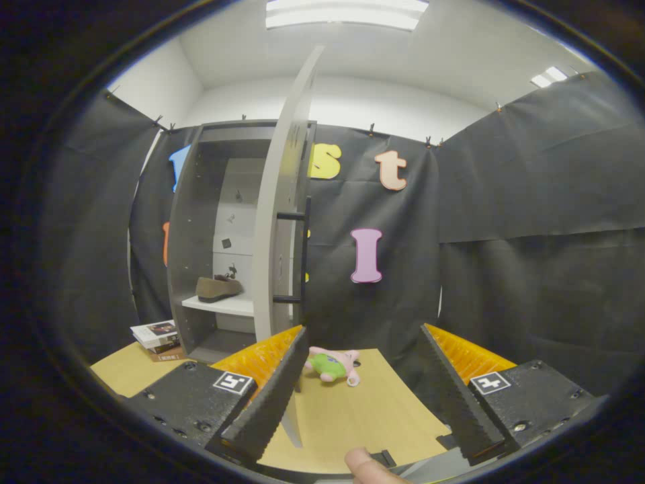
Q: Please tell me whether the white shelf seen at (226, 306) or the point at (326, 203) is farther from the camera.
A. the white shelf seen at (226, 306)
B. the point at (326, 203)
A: B
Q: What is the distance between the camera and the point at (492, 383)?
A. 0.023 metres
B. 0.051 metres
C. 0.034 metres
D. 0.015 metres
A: B
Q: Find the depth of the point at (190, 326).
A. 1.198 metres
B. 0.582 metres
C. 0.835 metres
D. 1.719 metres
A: B
